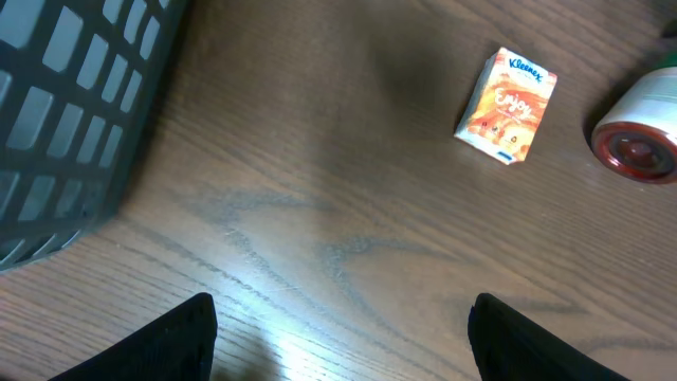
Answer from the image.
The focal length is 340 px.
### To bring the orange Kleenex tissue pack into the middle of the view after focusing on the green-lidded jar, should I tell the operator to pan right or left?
left

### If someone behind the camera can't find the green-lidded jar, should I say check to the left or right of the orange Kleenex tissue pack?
right

